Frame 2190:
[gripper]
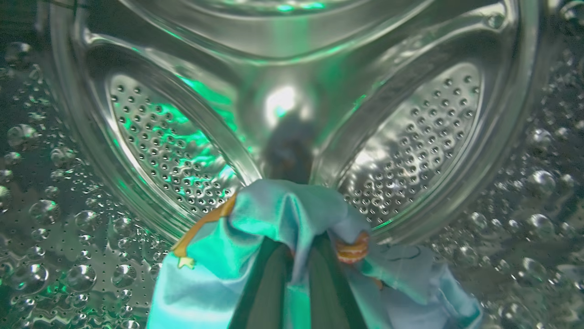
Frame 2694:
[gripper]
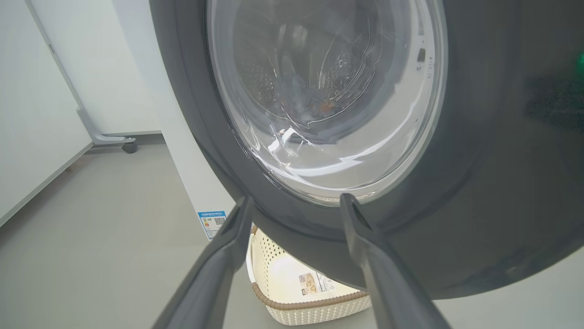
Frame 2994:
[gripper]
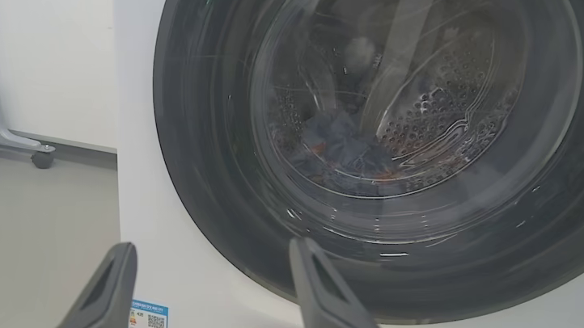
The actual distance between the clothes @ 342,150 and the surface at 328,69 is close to 9.6 centimeters.
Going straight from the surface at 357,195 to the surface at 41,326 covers 55.0 centimeters.
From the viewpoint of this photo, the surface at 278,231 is 46.0 centimeters away.
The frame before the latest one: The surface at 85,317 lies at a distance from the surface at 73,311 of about 4.0 centimeters.
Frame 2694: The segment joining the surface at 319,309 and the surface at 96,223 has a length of 72.8 centimeters.
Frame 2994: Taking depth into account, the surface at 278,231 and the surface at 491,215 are 21.9 centimeters apart.
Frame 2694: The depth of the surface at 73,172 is 89.3 centimeters.
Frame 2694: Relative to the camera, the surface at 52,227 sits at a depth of 66.1 centimeters.
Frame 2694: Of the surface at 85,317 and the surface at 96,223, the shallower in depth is the surface at 85,317.
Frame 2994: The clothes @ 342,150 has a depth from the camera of 48.2 centimeters.
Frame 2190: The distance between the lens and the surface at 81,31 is 19.1 centimeters.
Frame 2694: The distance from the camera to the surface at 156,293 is 51.6 centimeters.
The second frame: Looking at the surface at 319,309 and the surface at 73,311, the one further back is the surface at 73,311.
